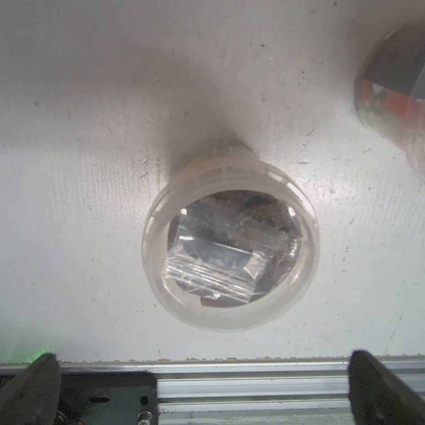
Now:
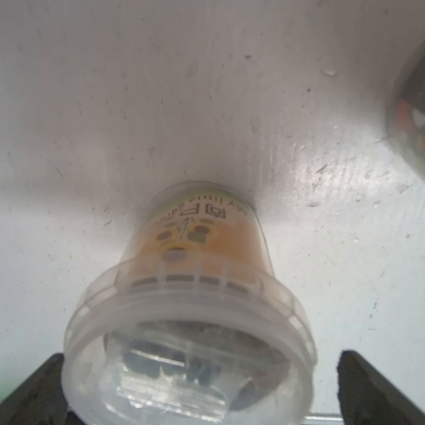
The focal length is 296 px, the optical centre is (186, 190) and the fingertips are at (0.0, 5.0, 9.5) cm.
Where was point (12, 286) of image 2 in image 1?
[48, 237]
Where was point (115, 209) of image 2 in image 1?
[150, 163]
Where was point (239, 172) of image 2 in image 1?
[250, 133]
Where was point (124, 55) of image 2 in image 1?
[174, 38]
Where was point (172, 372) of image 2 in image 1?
[218, 256]
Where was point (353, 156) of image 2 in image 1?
[332, 123]
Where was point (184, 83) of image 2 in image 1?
[216, 62]
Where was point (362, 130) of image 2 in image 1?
[338, 103]
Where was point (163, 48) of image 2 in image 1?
[203, 35]
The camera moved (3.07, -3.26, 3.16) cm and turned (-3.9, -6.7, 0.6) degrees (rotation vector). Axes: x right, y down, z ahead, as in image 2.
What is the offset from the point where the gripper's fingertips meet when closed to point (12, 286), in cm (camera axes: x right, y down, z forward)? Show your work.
In image 1: (48, 237)
Lens distortion: small
Without the rotation = (48, 237) rotated by (3.9, 6.7, -0.6) degrees = (89, 216)
Shift in x = 89 − 12 = 77 px
Pixels from centre = 89 − 186 = -97 px
Depth = (focal length × move right − pixels from centre × move ahead) ÷ shift = (296 × 3.07 − (-97) × 3.16) ÷ 77 = (908.72 − (-306.52)) ÷ 77 = 1215.24 ÷ 77 = 15.8 cm
Right of the camera ≈ -9.4 cm
Down from the camera ≈ 4.8 cm
Offset = (right, down, depth) − fingertips = (-9.4, 4.8, 15.8) − (0.0, 5.0, 9.5) = (-9.4, -0.2, 6.3) cm
Between the fingers? no
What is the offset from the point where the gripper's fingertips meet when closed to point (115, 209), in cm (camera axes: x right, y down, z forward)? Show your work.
In image 1: (150, 163)
Lens distortion: small
Without the rotation = (150, 163) rotated by (3.9, 6.7, -0.6) degrees = (184, 143)
Shift in x = 184 − 115 = 69 px
Pixels from centre = 184 − 186 = -2 px
Depth = (focal length × move right − pixels from centre × move ahead) ÷ shift = (296 × 3.07 − (-2) × 3.16) ÷ 69 = (908.72 − (-6.32)) ÷ 69 = 915.04 ÷ 69 = 13.3 cm
Right of the camera = (x − centre x) × depth ÷ focal length = (115 − 186) × 13.3 ÷ 296 = -3.2 cm
Down from the camera = (y − centre y) × depth ÷ focal length = (209 − 190) × 13.3 ÷ 296 = 0.9 cm
Offset = (right, down, depth) − fingertips = (-3.2, 0.9, 13.3) − (0.0, 5.0, 9.5) = (-3.2, -4.1, 3.8) cm
Between the fingers? no
